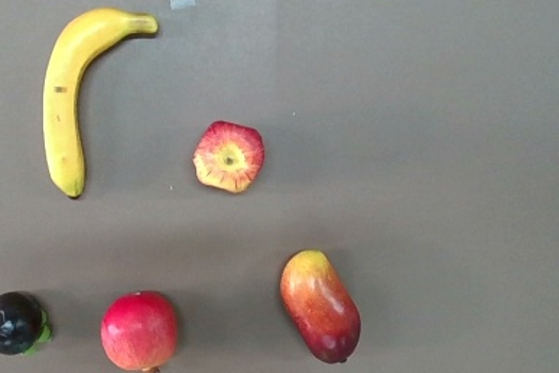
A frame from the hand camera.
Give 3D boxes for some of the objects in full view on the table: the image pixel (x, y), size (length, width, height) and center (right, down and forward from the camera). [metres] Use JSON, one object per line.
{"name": "yellow banana", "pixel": [94, 32], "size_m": [0.183, 0.076, 0.036], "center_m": [-0.187, -0.088, 0.524]}
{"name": "red apple", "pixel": [314, 295], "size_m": [0.112, 0.060, 0.054], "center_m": [0.039, 0.118, 0.576]}

